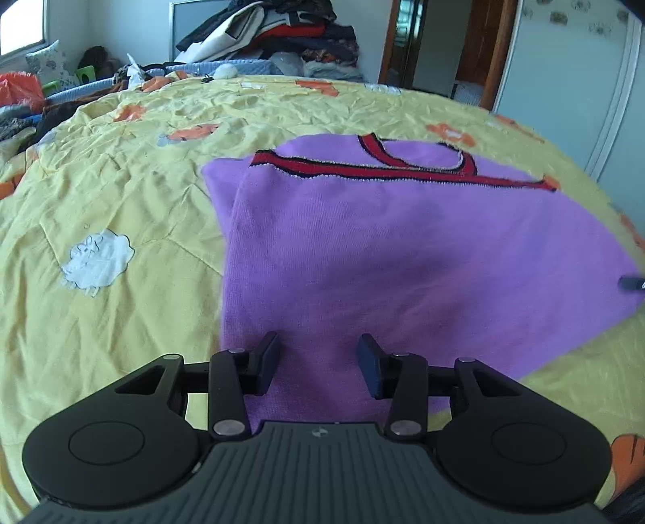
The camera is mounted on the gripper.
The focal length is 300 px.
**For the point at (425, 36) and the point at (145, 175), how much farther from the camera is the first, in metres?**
2.600 m

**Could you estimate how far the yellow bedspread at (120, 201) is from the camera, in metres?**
0.234 m

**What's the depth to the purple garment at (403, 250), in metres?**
0.211 m

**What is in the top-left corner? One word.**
Window

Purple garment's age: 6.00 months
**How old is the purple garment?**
The purple garment is 6.00 months old.

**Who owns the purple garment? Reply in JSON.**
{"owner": null, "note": "can't tell from the photo"}

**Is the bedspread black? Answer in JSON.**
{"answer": "no"}

